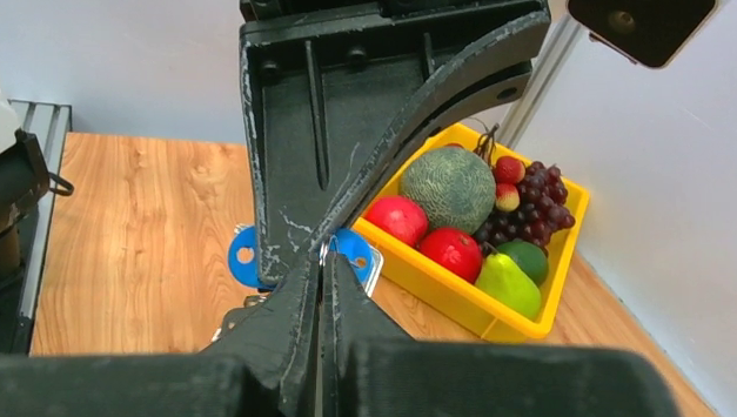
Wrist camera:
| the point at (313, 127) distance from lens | 16.6 centimetres |
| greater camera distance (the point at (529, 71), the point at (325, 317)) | the point at (529, 71) |
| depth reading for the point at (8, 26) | 56.7 centimetres |
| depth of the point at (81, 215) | 51.8 centimetres |
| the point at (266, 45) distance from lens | 16.1 centimetres |
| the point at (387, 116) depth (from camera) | 16.8 centimetres |
